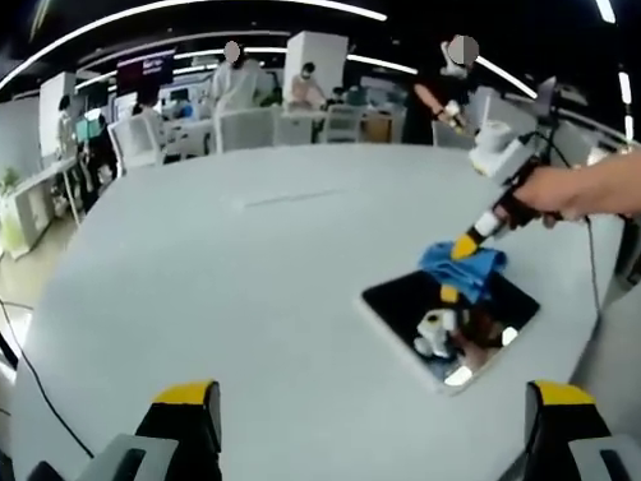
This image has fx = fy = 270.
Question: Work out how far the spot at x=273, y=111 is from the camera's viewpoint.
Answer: 172.5 cm

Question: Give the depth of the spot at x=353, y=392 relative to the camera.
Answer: 21.1 cm

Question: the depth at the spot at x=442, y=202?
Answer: 63.0 cm

